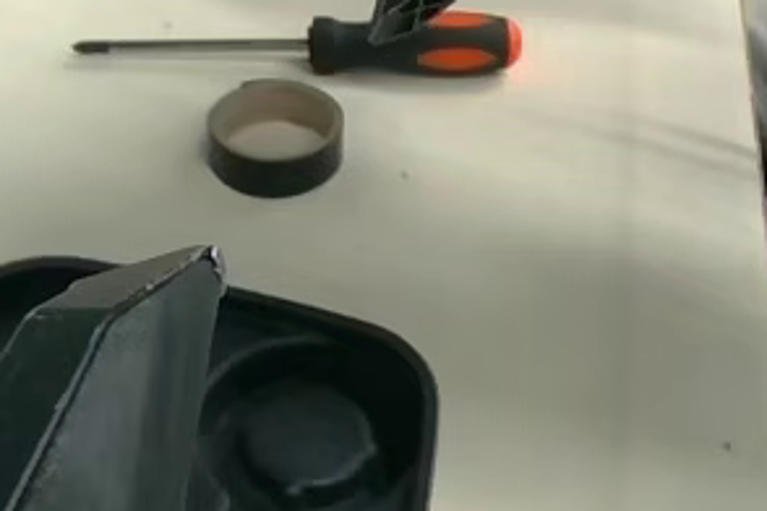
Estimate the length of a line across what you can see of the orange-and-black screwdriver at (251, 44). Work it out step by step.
True span ≈ 18.3 cm
Endpoints: (74, 44), (520, 44)
Span in the image = 520 − 74 = 446 px
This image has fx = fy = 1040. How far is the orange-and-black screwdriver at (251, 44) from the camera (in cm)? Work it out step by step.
Depth = focal length × true span / span in the image = 1040 × 18.3 / 446 = 42.7 cm
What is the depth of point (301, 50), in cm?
43.6
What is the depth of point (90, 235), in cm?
33.6
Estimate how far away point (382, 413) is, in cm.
27.6
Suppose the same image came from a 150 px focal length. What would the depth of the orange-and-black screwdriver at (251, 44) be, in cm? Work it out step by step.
Depth = focal length × true span / span in the image = 150 × 18.3 / 446 = 6.2 cm
